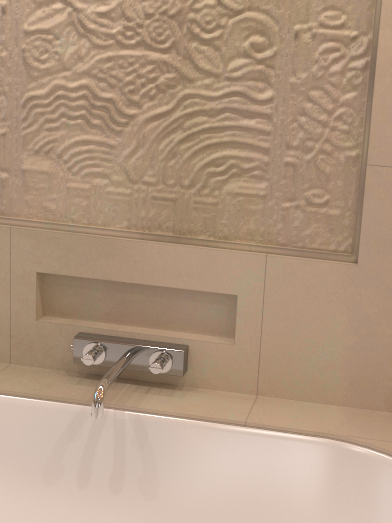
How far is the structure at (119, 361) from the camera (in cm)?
208.7
